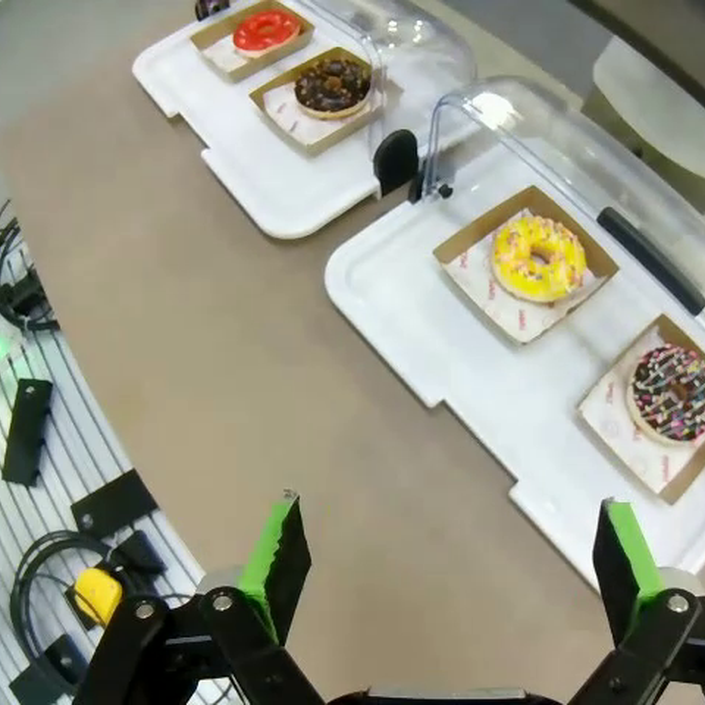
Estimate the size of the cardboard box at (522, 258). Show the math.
True span ≈ 13.2 cm
Opposite edges: (483, 215), (571, 311)
Apparent span = √((571 − 483)² + (311 − 215)²) = 130 px
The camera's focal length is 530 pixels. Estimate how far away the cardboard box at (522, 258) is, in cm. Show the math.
Distance = focal length × true span / apparent span = 530 × 13.2 / 130 = 53.8 cm
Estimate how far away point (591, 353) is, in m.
0.506
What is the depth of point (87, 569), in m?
0.535
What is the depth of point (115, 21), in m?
1.923
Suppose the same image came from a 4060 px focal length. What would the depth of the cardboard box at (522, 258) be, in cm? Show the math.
Distance = focal length × true span / apparent span = 4060 × 13.2 / 130 = 412.2 cm
